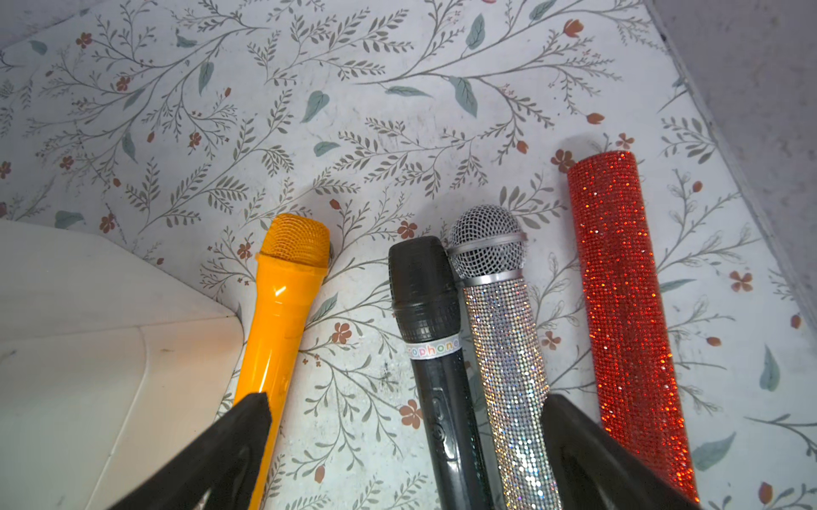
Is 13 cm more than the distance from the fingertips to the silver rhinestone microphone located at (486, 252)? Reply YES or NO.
YES
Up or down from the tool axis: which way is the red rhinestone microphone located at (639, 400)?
Down
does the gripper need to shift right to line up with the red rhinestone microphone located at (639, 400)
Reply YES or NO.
YES
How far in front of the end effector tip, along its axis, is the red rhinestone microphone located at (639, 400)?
About 4.8 cm
